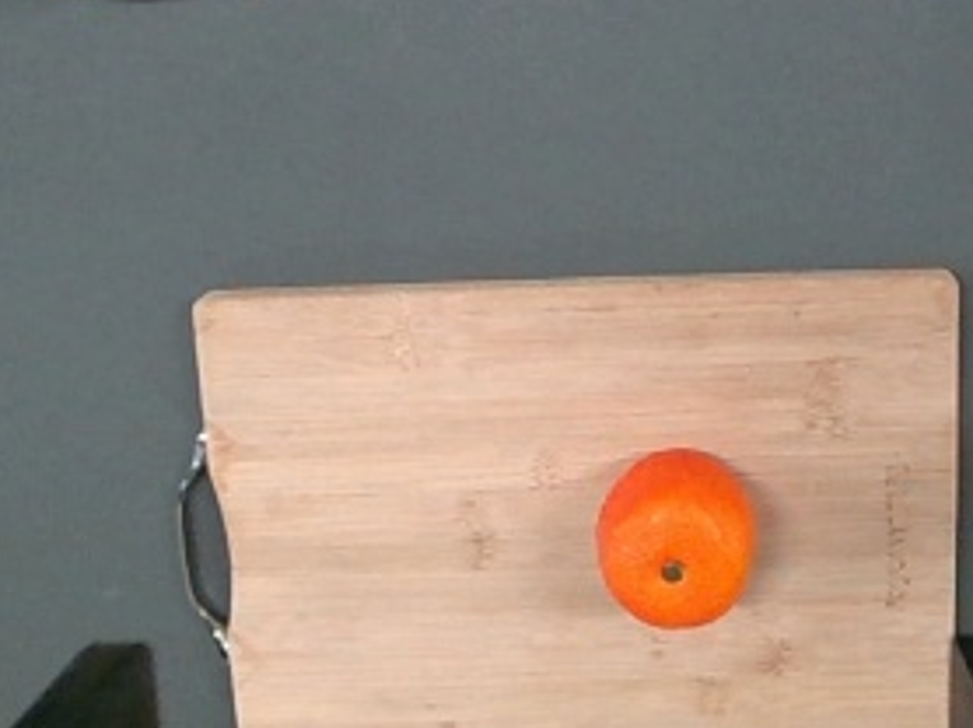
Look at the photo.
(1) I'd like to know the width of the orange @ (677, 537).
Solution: Around 66 mm across.
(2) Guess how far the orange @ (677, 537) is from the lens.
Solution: Its depth is about 538 mm.
